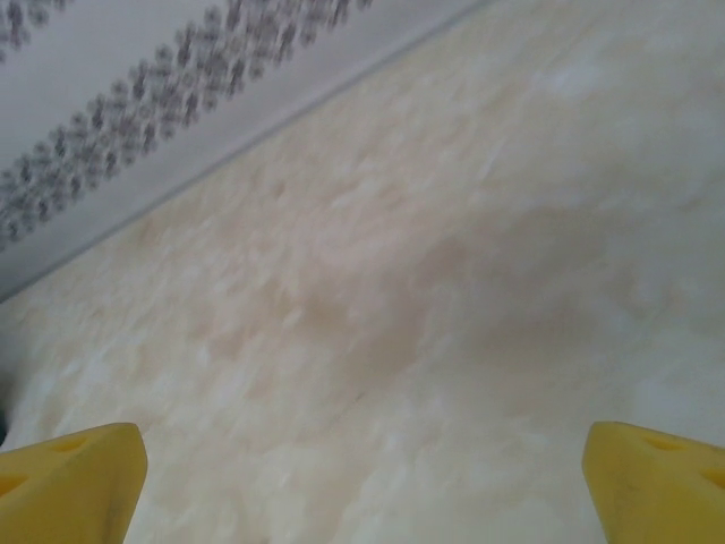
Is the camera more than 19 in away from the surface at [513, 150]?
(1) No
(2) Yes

1

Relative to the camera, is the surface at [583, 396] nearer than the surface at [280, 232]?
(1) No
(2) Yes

2

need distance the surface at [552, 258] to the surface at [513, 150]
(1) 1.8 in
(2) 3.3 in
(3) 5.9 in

2

